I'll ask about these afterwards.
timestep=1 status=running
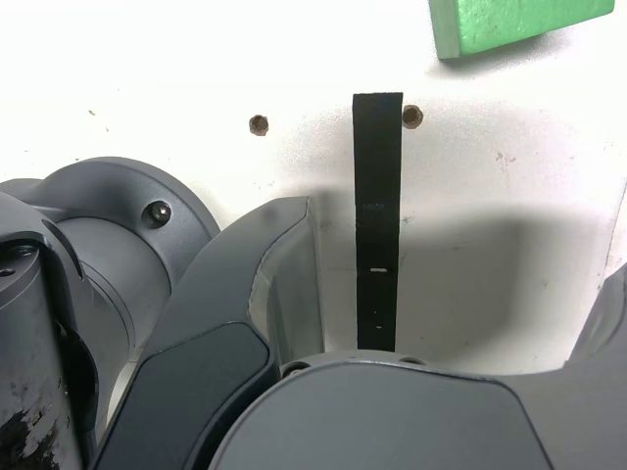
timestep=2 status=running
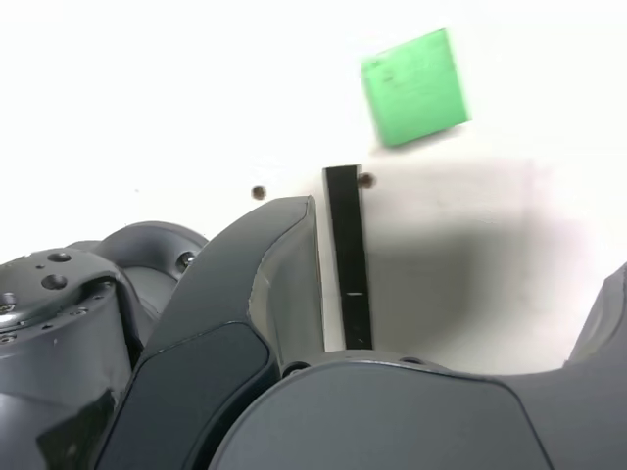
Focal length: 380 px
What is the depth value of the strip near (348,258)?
About 23.6 centimetres.
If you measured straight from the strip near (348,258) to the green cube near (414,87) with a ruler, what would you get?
About 10.8 centimetres.
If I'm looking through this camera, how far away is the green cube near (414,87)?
About 16.5 centimetres.
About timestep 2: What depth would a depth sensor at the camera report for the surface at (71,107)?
About 22.5 centimetres.
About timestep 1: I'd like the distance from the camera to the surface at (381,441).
About 5.0 centimetres.
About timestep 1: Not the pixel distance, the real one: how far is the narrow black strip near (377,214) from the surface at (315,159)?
About 3.8 centimetres.
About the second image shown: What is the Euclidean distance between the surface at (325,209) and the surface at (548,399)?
About 18.0 centimetres.
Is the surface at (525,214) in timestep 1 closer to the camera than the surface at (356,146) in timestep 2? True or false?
True.
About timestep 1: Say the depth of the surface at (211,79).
About 15.9 centimetres.
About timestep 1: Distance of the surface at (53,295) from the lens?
About 10.7 centimetres.
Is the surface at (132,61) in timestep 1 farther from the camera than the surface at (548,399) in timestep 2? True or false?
True.
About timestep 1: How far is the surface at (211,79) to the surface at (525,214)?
About 14.7 centimetres.
